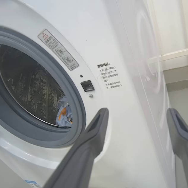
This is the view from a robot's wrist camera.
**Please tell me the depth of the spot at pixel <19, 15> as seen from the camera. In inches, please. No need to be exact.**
~11 in

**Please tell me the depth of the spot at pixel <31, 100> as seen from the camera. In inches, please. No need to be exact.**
~24 in

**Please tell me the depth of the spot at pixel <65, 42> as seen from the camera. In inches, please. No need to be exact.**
~10 in

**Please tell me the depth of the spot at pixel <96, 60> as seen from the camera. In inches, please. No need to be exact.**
~9 in

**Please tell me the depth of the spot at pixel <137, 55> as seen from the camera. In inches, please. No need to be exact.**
~10 in

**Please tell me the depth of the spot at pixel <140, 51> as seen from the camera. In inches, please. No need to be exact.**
~11 in

